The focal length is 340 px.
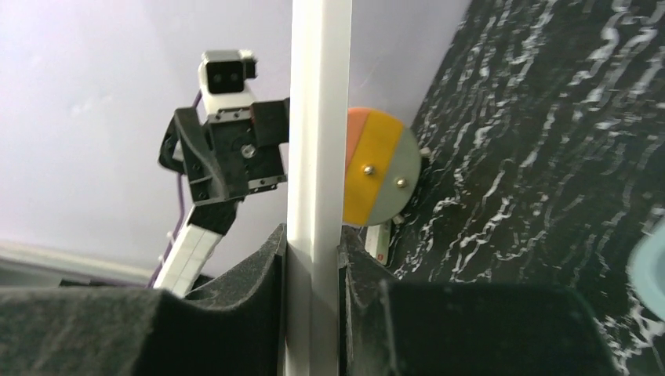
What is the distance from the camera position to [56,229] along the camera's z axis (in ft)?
2.608

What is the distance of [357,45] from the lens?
804 mm

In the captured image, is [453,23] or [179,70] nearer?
[179,70]

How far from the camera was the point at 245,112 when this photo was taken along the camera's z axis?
0.384 meters

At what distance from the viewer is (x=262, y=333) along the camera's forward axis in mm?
83

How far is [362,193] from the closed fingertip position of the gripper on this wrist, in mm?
531

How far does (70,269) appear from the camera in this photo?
2.607 ft

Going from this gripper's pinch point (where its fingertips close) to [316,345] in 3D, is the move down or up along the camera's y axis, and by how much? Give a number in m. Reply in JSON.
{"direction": "down", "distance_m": 0.033}

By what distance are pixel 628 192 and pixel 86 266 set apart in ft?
3.375

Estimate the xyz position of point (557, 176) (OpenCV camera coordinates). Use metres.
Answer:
(0.296, -0.020, 0.445)

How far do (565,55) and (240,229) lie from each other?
785 millimetres

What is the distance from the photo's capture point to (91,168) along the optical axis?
765mm

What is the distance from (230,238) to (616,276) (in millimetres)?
807

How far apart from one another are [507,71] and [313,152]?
0.605 metres

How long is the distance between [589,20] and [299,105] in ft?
1.838

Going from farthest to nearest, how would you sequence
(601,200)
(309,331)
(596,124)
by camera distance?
(596,124) → (601,200) → (309,331)

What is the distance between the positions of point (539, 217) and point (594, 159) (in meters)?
0.095

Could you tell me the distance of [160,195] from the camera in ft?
2.687

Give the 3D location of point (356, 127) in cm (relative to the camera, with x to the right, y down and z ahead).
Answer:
(4.4, -12.2, 64.5)

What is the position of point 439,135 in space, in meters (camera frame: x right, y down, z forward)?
(0.226, -0.120, 0.722)

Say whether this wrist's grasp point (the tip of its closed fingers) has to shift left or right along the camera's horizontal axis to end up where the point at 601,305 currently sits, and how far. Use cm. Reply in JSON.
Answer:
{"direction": "right", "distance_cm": 3.4}

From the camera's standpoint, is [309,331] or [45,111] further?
[45,111]

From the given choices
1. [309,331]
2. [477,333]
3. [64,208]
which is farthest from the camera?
[64,208]

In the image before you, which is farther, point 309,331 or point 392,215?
point 392,215

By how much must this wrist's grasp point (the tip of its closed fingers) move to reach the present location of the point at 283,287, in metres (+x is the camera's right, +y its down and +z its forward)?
(-0.010, 0.016, -0.031)

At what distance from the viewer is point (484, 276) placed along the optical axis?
50.3cm

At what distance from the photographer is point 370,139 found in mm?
657
